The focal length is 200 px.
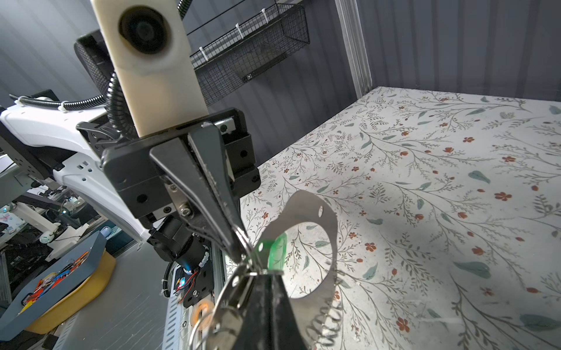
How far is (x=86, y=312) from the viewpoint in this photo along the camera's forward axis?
56.5 centimetres

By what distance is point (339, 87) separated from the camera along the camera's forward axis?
0.786m

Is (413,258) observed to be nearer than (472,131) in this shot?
Yes

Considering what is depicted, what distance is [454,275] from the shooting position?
0.254 meters

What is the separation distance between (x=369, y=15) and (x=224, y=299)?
82.7cm

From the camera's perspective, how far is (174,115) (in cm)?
14.1

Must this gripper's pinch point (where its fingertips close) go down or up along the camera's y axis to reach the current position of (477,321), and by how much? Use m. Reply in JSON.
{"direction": "down", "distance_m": 0.106}

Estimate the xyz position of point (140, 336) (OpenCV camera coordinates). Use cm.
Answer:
(-27.5, 33.0, 41.5)

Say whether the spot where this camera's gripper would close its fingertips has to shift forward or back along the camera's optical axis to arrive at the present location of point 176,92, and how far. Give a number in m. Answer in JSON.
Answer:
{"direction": "forward", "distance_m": 0.037}

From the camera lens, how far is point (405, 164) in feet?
1.368

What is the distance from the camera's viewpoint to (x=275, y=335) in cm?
6.1

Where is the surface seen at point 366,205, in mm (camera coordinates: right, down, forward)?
(192, 65, 392)

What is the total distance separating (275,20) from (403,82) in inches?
18.01

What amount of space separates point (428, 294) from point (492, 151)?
282mm

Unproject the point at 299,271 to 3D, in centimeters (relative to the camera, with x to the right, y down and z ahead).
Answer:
(5.2, 17.2, 35.7)

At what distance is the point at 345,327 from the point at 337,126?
1.764ft

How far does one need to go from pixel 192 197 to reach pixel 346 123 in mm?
644

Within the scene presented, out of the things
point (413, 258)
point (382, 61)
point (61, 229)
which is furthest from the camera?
point (61, 229)

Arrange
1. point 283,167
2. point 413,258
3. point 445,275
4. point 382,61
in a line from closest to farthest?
1. point 445,275
2. point 413,258
3. point 283,167
4. point 382,61

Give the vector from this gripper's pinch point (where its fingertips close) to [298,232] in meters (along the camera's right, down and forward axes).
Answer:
(0.061, 0.075, 0.327)

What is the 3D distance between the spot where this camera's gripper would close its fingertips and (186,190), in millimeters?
61

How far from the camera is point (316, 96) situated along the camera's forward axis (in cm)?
77.0

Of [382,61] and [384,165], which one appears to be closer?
[384,165]

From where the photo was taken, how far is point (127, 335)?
43.1 cm

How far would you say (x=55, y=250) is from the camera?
38.62 inches

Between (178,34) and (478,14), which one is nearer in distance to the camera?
(178,34)

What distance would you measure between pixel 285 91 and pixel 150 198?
2.191 ft
